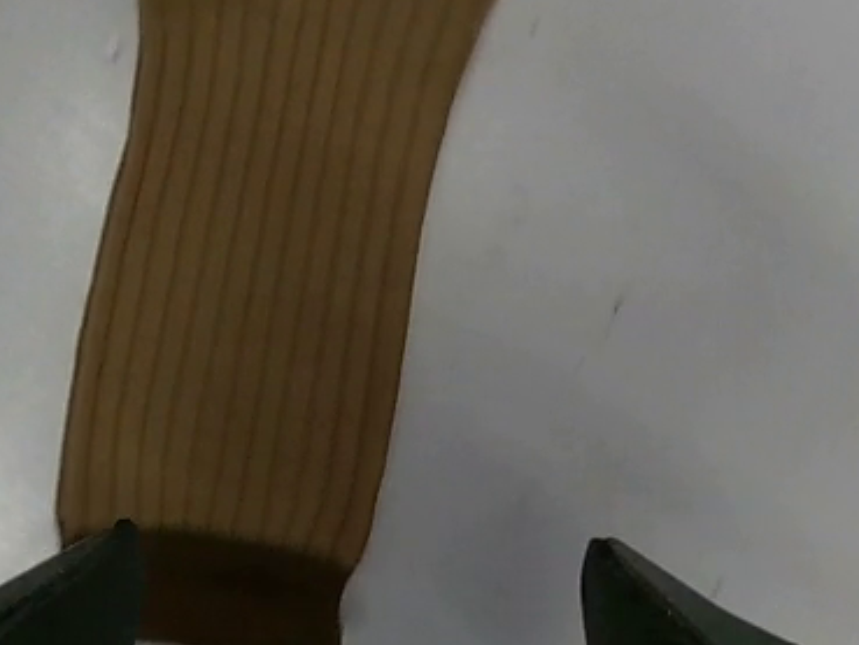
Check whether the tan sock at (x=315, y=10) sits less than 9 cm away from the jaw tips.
no
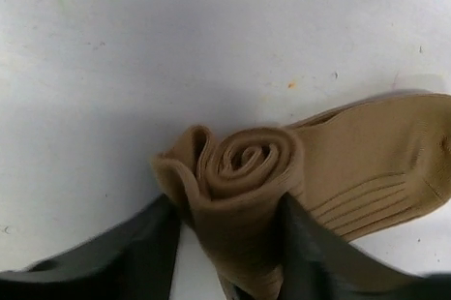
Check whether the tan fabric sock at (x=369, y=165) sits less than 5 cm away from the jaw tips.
no
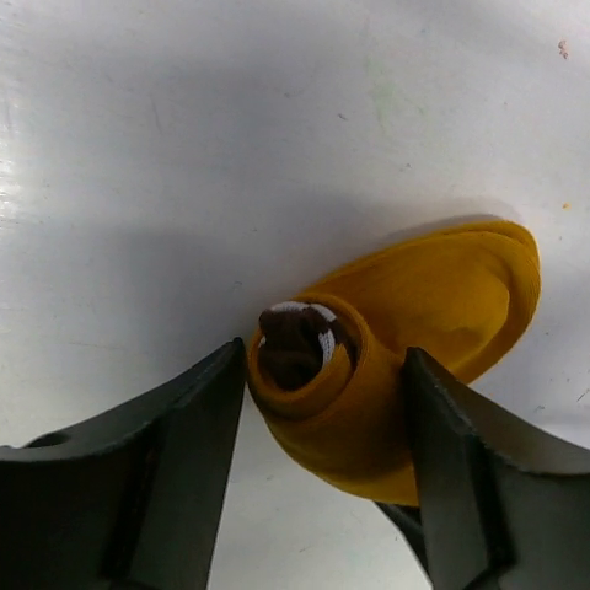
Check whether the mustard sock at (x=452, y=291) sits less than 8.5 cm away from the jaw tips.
yes
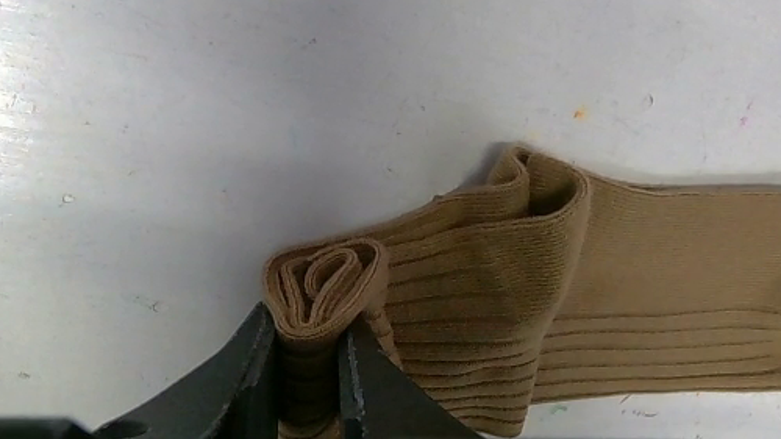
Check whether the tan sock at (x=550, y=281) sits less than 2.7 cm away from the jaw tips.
no
